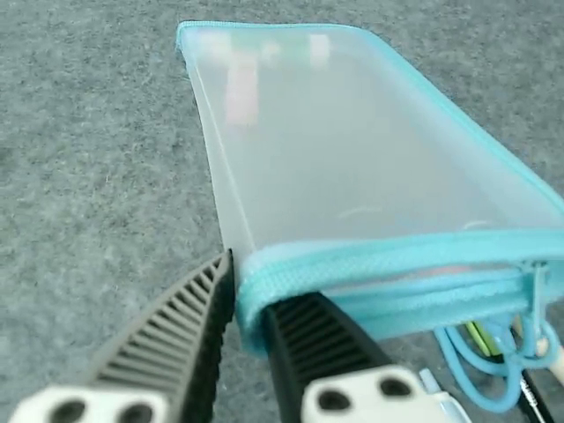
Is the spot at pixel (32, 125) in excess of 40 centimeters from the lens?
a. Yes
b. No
b.
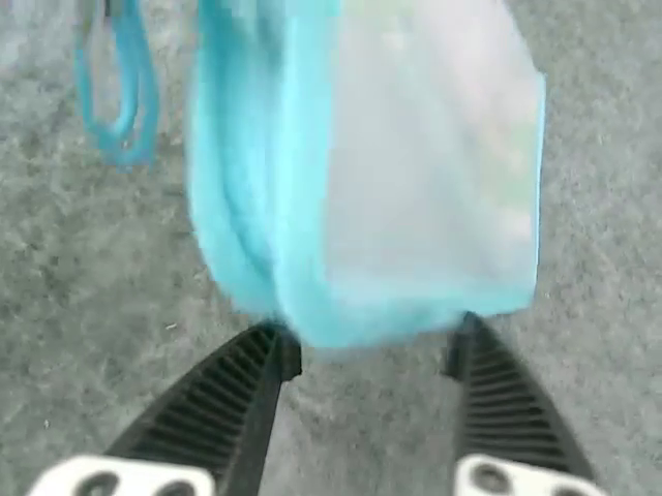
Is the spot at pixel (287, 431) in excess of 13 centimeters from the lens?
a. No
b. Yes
b.
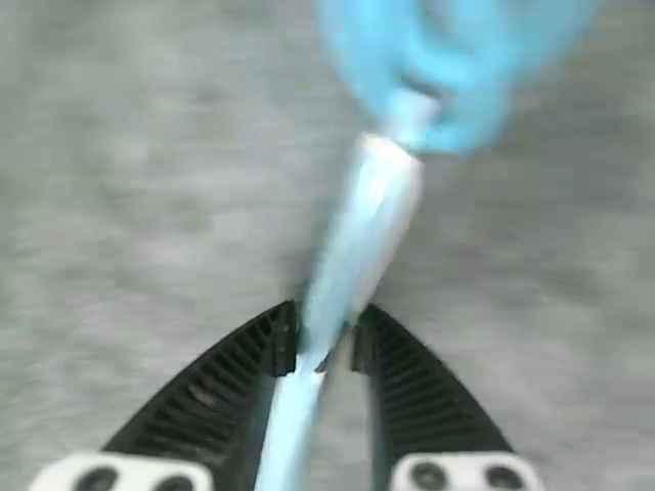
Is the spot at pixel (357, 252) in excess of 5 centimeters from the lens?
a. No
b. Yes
b.
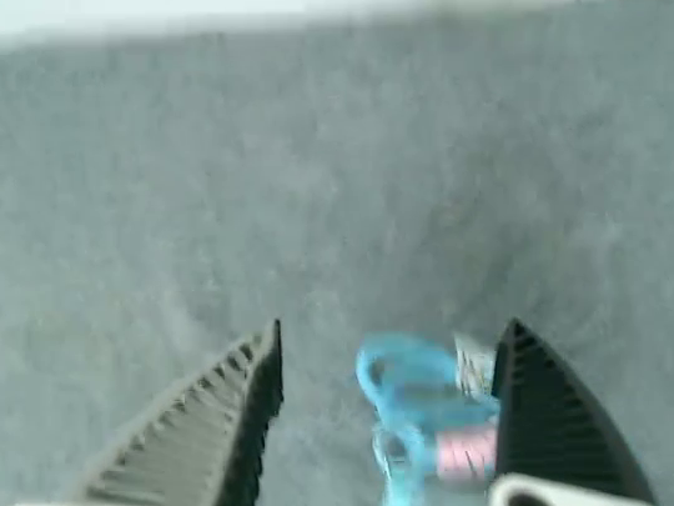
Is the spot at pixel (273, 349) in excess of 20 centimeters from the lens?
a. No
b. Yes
a.
